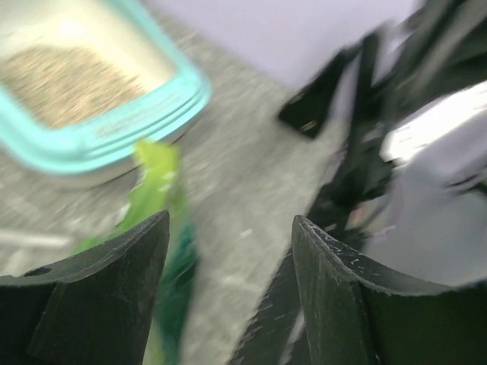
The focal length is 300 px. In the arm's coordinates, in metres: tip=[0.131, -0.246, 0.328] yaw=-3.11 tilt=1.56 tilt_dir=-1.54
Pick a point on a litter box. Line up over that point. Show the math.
Litter box: at (85, 153)
Spot straight below the gripper: (174, 326)
Error right in the picture ≈ -0.148 m
Error up in the picture ≈ 0.189 m
Picture right, in the arm's axes = (cos(yaw), sin(yaw)) = (cos(-3.11), sin(-3.11)) = (-1.000, -0.032)
Picture up, in the arm's axes = (-sin(yaw), cos(yaw)) = (0.032, -1.000)
Move = error right · picture right + error up · picture up = -0.148 · (-1.000, -0.032) + 0.189 · (0.032, -1.000) = (0.154, -0.184) m
Goal = tip + move = (0.131, -0.246) + (0.154, -0.184) = (0.285, -0.430) m
Length of the move = √(0.154² + (-0.184)²) = 0.240 m
Lined up already (within 0.02 m)? 0.240 ≥ 0.02, so no
